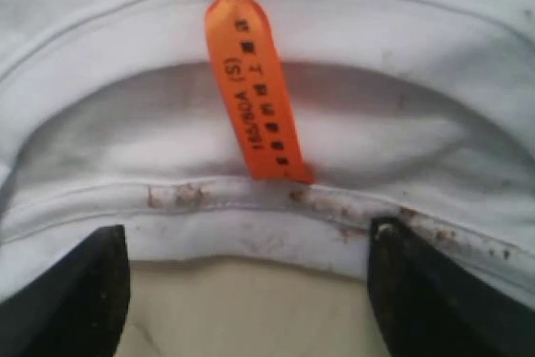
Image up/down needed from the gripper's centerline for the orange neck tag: Up.
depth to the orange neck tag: 4.2 inches.
